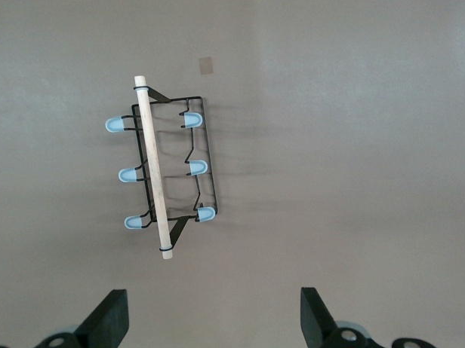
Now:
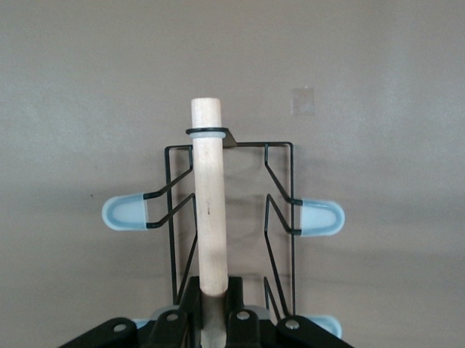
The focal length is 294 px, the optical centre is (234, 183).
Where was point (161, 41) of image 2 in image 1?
[119, 34]
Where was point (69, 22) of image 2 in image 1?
[62, 24]
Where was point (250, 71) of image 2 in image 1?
[174, 49]
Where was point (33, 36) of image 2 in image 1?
[40, 35]
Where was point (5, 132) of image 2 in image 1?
[31, 96]
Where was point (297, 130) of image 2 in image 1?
[204, 82]
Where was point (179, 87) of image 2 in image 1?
[133, 61]
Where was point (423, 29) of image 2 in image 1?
[269, 19]
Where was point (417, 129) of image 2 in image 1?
[272, 77]
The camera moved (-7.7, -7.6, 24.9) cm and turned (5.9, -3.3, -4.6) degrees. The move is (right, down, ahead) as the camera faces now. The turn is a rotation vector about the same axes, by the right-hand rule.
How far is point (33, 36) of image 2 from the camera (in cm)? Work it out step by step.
In image 1: (40, 35)
Lens distortion: small
With the camera's turn undone = (40, 35) rotated by (-5.9, 3.3, 4.6) degrees = (82, 62)
Parallax in x = 82 − 33 = 49 px
Pixels from centre = 82 − 234 = -152 px
Depth = (focal length × move right − pixels from centre × move ahead) / parallax = (294 × (-7.7) − (-152) × 24.9) / 49 = (-2263.8 − (-3784.8)) / 49 = 1521 / 49 = 31.0 cm
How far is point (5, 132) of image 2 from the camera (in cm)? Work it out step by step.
In image 1: (31, 96)
Lens distortion: small
With the camera's turn undone = (31, 96) rotated by (-5.9, 3.3, 4.6) degrees = (66, 116)
Parallax in x = 66 − 5 = 61 px
Pixels from centre = 66 − 234 = -168 px
Depth = (focal length × move right − pixels from centre × move ahead) / parallax = (294 × (-7.7) − (-168) × 24.9) / 61 = (-2263.8 − (-4183.2)) / 61 = 1919.4 / 61 = 31.5 cm
